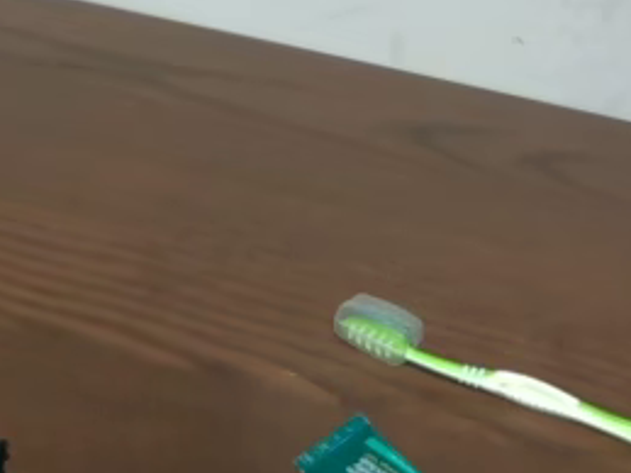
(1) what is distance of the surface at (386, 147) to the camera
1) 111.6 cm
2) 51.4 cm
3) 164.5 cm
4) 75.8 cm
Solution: 2
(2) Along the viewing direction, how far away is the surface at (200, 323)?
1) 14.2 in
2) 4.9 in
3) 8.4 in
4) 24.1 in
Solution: 1
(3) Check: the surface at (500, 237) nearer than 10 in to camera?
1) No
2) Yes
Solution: 1
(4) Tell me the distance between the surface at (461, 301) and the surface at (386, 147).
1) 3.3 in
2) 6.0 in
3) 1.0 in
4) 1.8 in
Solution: 2
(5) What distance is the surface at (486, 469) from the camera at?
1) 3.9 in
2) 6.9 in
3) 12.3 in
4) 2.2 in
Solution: 3
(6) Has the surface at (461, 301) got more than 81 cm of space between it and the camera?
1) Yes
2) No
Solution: 2
